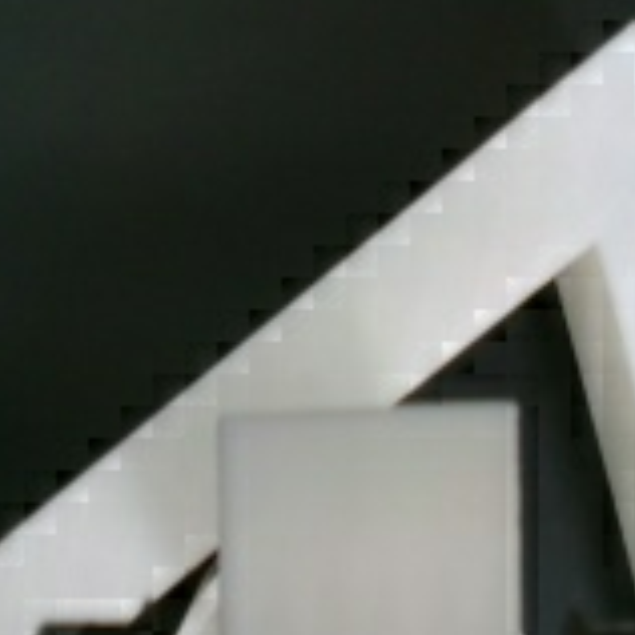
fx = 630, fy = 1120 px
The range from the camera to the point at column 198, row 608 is fourteen centimetres.
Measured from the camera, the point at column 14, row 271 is seventeen centimetres away.
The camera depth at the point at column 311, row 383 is thirteen centimetres.
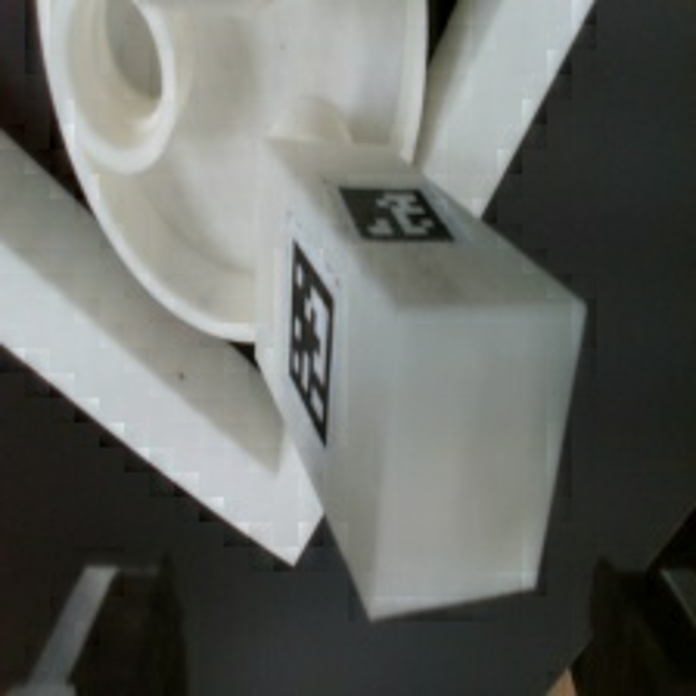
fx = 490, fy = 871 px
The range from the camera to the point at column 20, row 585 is twenty-three centimetres.
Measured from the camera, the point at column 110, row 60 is fifteen centimetres away.
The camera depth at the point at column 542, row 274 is nine centimetres.
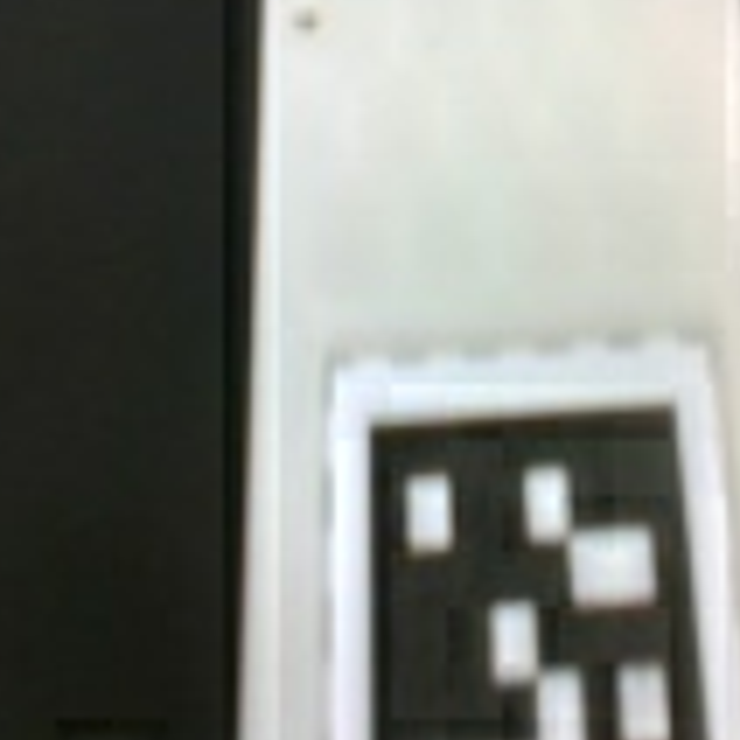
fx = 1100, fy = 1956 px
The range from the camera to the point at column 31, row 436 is fifteen centimetres.
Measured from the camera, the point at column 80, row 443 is fifteen centimetres away.
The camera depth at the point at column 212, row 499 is fifteen centimetres.
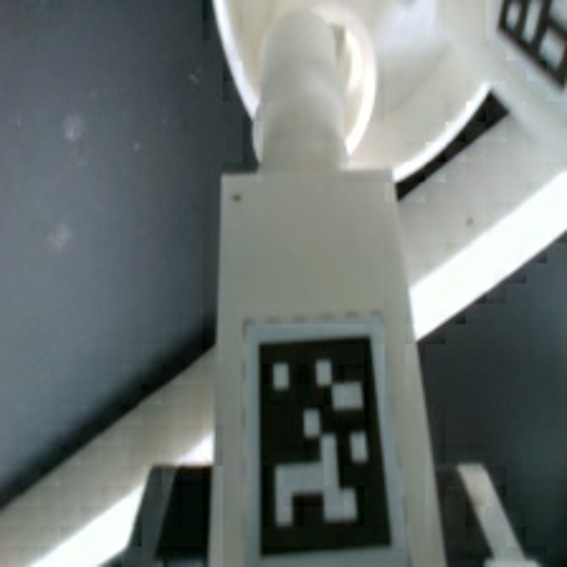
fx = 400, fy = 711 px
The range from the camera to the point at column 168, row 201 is seventeen centimetres.
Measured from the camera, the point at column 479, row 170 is seventeen centimetres away.
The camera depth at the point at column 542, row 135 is nine centimetres.
